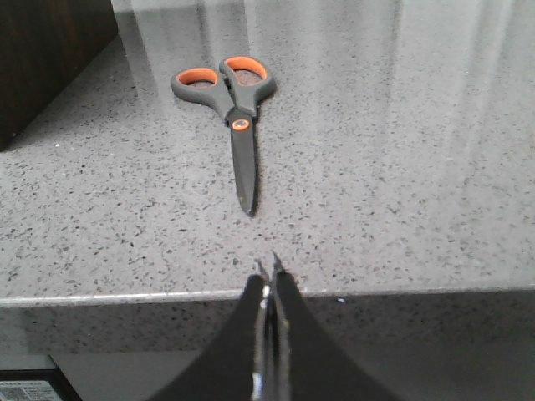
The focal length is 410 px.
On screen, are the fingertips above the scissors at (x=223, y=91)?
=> No.
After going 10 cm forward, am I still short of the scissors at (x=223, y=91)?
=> Yes.
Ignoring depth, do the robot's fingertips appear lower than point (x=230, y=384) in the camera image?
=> No.
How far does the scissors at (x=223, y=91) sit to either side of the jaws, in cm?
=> Left by 3.2 cm.
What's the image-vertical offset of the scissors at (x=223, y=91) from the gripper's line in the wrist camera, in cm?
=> Up by 3.4 cm.
